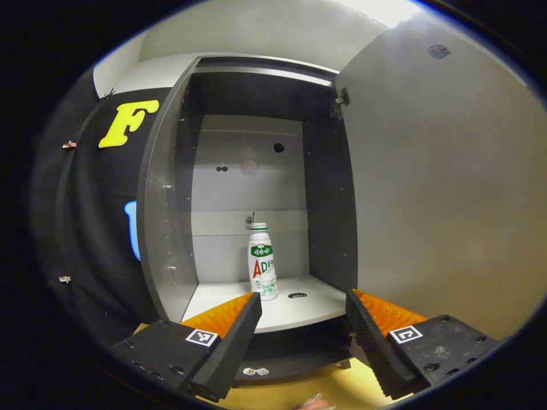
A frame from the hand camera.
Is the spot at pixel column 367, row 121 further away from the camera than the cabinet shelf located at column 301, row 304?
no
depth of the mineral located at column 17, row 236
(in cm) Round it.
mineral not found
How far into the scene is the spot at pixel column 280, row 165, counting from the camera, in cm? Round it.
around 59 cm
